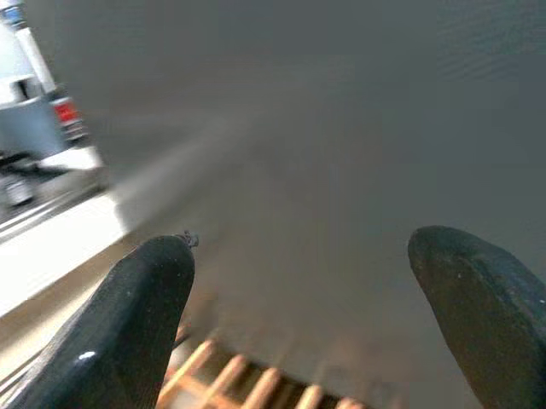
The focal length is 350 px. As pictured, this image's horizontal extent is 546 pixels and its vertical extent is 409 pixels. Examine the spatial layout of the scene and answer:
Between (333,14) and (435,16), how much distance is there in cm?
4.4

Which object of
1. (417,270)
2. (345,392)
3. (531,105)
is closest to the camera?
(417,270)

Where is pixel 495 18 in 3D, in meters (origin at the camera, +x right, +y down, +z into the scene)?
(0.082, -0.071, 0.129)

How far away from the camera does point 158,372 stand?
74 mm

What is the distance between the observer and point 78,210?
1.217 feet

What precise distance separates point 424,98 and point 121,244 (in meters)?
0.33

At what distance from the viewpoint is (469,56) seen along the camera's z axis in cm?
13.9

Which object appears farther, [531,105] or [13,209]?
[13,209]

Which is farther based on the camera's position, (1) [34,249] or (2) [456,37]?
(1) [34,249]

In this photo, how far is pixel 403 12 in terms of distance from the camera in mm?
143

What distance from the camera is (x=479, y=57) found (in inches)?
5.40

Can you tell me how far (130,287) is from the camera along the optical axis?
6.7 cm

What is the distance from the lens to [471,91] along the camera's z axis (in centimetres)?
14.5

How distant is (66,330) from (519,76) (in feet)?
0.55

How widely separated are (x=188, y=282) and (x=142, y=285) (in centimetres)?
2.6

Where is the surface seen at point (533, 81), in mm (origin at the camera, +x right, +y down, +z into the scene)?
(99, -49, 132)

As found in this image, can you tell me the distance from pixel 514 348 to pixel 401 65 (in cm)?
13.0

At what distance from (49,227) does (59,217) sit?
0.02 metres

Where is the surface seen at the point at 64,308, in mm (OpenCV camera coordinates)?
(-204, 97, 337)

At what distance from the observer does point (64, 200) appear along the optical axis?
372 millimetres

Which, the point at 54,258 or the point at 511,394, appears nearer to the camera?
the point at 511,394

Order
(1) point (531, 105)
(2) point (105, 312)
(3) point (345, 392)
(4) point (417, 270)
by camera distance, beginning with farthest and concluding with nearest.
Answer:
(3) point (345, 392), (1) point (531, 105), (4) point (417, 270), (2) point (105, 312)

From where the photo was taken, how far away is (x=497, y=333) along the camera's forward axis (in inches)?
2.52
